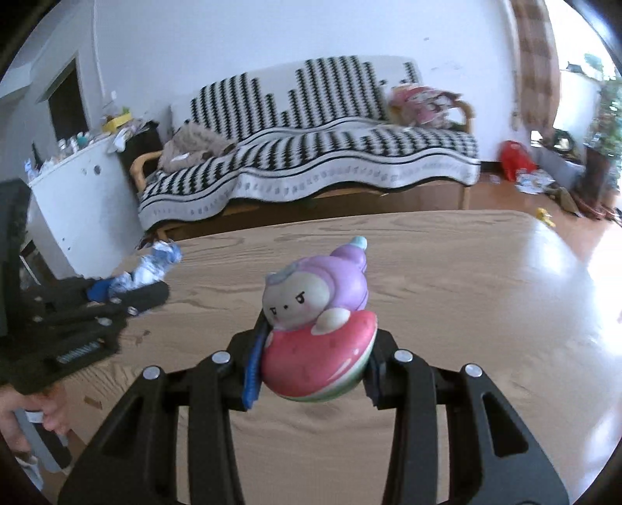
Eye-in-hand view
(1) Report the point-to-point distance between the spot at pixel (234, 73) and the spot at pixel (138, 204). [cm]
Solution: 117.5 centimetres or so.
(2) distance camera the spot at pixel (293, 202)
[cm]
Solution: The spot at pixel (293, 202) sits about 94.8 centimetres away.
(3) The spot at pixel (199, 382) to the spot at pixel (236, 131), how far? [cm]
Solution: They're about 147.2 centimetres apart.
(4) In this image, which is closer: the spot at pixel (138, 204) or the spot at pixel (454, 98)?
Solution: The spot at pixel (454, 98), it seems.
